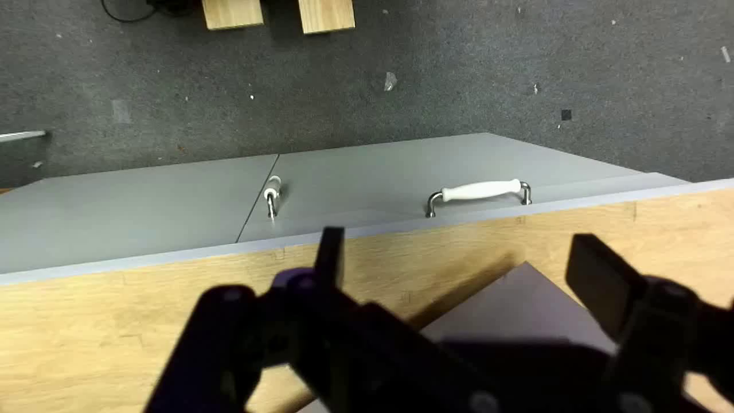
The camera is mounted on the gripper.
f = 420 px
20 cm: is point [254, 281] farther than that from the camera?
=> Yes.
